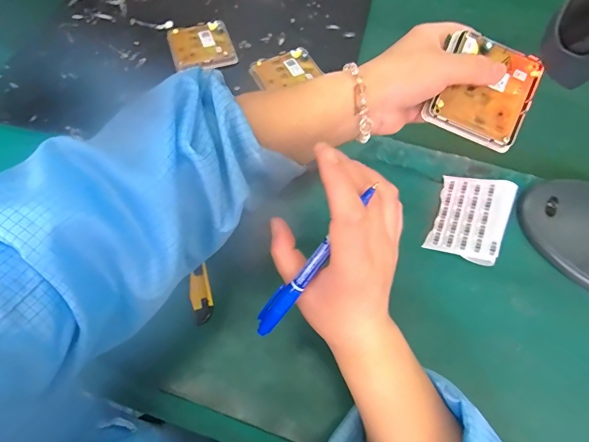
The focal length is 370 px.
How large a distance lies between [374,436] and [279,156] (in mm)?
210

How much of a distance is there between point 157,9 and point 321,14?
0.24m

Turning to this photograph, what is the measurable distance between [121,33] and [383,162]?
1.318 ft

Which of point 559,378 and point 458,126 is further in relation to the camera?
point 559,378

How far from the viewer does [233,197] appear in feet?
0.83

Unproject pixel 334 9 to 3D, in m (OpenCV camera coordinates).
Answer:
(0.057, -0.306, 0.530)

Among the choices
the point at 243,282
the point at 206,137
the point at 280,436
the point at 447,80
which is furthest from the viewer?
the point at 243,282

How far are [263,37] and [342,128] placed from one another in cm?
30.0

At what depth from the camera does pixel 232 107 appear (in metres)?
0.24

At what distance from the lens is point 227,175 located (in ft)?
0.81

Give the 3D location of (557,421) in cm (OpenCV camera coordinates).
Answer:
(23.3, 17.7, 32.3)

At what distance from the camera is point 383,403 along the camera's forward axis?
0.26m

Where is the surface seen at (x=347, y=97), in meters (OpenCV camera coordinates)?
(0.040, -0.093, 0.275)

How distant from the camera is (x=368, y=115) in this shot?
11.12 inches

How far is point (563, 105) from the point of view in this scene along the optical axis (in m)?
0.47

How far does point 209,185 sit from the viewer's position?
244 millimetres

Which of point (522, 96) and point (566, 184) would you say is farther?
point (566, 184)

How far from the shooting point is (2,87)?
450mm

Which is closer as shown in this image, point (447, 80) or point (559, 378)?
point (447, 80)

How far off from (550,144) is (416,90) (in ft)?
1.04

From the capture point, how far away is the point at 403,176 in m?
0.41

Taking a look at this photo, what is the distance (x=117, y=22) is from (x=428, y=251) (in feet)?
1.70

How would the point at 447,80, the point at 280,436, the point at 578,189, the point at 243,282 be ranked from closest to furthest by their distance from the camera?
the point at 447,80 < the point at 280,436 < the point at 243,282 < the point at 578,189
